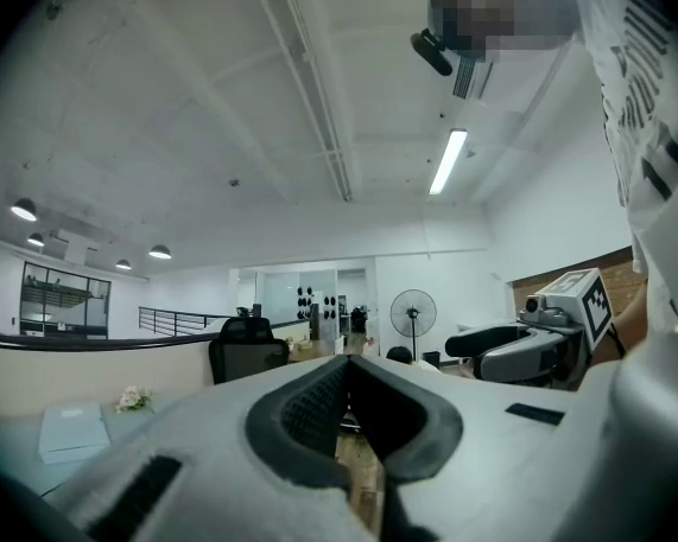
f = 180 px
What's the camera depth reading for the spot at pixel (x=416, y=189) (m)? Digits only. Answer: 3.24
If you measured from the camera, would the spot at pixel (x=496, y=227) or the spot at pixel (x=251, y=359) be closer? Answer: spot at pixel (x=251, y=359)
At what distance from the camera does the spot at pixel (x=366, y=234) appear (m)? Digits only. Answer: 3.45
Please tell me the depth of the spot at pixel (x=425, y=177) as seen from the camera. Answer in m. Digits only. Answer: 2.88
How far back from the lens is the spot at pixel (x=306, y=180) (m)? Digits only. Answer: 3.25
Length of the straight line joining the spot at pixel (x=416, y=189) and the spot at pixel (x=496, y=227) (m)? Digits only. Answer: 1.84
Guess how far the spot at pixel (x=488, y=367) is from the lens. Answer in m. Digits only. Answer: 0.11
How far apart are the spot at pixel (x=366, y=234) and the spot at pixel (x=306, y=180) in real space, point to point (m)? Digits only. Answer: 1.58
